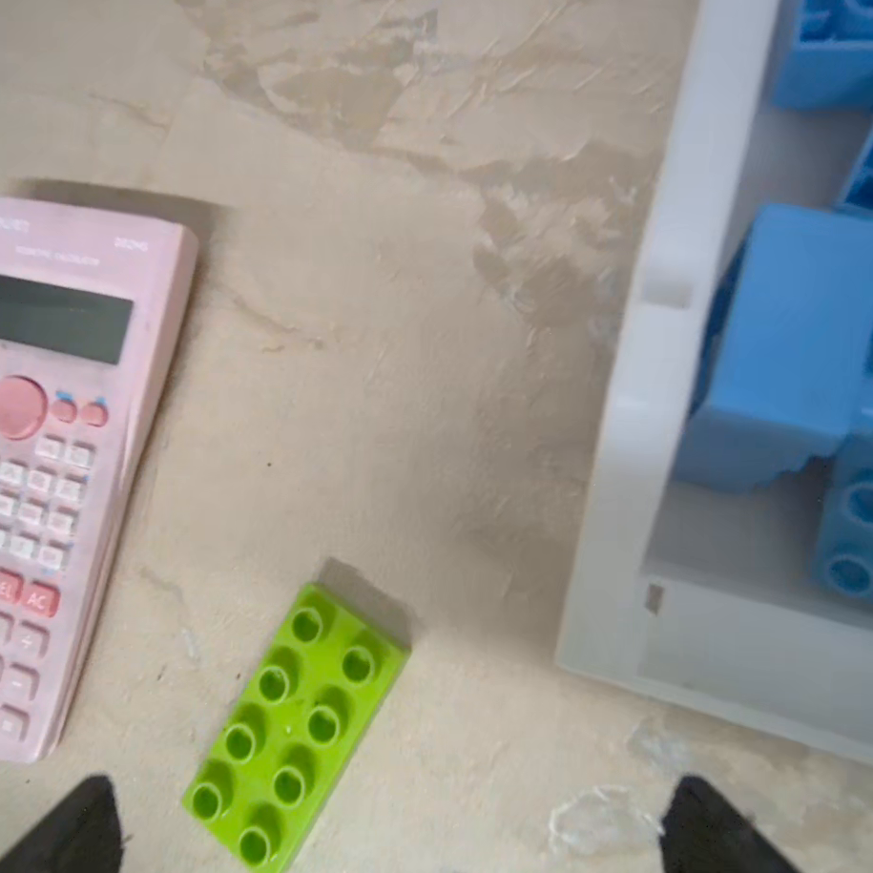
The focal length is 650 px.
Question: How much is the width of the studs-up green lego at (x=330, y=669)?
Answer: 32 millimetres.

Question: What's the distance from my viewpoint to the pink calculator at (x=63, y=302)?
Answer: 194 millimetres.

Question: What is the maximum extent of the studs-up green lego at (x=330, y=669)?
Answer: 63 millimetres.

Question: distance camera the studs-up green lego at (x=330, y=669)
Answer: 163 millimetres.

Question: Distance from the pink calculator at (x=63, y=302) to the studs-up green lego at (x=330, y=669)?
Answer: 130 millimetres.

